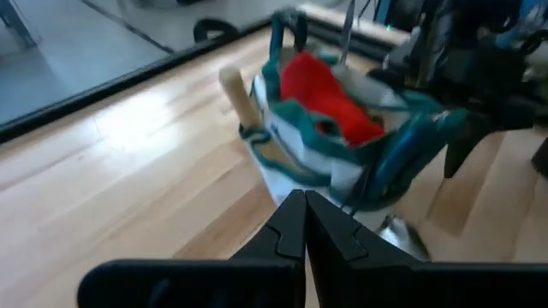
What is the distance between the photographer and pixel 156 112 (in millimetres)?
454

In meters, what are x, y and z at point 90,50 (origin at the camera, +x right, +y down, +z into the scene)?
(-1.678, -0.955, 2.481)

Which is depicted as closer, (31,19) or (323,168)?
(323,168)

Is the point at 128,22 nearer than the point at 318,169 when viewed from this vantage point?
No

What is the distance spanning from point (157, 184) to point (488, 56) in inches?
15.49

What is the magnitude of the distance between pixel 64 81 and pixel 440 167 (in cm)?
261.9

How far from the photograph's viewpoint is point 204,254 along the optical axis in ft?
0.962

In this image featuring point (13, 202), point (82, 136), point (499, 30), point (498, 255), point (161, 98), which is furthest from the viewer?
point (161, 98)

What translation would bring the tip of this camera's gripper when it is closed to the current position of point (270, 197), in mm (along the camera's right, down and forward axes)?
(-17, 32, 237)

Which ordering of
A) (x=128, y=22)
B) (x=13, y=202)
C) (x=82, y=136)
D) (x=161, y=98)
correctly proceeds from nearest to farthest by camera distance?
(x=13, y=202) < (x=82, y=136) < (x=161, y=98) < (x=128, y=22)

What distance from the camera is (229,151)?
1.306 ft

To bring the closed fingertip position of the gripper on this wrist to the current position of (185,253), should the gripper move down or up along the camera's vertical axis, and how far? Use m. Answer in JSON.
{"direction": "down", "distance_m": 0.084}

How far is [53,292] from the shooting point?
10.35 inches

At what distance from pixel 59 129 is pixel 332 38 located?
567 millimetres

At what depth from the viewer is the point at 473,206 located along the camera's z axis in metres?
0.347

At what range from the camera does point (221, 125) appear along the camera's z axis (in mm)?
438

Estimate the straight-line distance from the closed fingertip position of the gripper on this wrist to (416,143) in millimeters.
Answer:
124

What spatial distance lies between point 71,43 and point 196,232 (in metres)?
3.101

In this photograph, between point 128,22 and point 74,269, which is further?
point 128,22

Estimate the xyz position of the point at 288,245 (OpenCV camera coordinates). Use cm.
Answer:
(0.3, 2.0, 6.3)

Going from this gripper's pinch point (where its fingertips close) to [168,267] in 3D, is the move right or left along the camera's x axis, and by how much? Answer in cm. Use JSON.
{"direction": "left", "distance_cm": 2.4}

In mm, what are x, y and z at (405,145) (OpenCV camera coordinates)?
(92, -8, 195)

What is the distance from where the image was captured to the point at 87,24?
9.317 ft

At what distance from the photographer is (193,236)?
1.009ft

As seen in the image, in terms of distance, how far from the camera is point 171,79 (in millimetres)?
523

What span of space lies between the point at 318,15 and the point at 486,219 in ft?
2.023

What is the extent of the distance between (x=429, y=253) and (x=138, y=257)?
31.3cm
